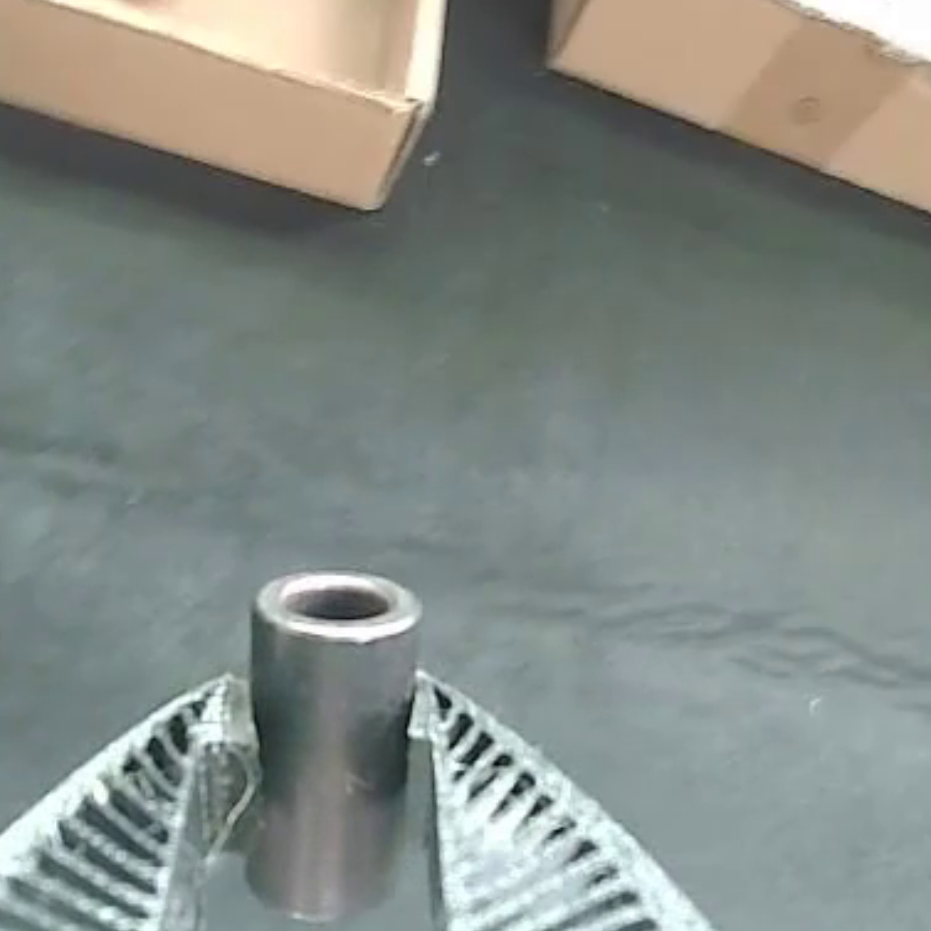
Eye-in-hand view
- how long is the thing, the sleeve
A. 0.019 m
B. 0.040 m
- B
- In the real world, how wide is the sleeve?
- 0.016 m
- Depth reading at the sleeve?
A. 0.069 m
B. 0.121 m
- B
